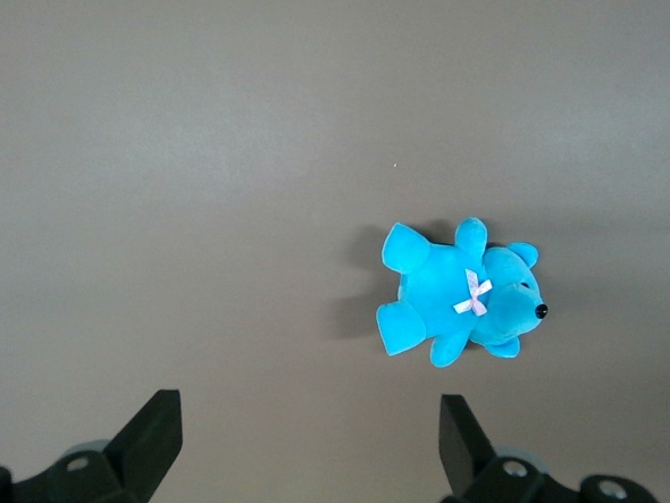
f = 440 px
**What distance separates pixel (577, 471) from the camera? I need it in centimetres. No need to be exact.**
Somewhere near 60 centimetres.

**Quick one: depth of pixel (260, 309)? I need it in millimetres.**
Roughly 562 millimetres from the viewpoint.

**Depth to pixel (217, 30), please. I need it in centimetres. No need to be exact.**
Estimated at 51 centimetres.

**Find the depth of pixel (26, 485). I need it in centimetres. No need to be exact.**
Approximately 10 centimetres.

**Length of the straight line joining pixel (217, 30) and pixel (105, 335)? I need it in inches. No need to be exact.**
Estimated: 16 inches.

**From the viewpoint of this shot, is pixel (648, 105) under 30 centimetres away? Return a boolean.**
false

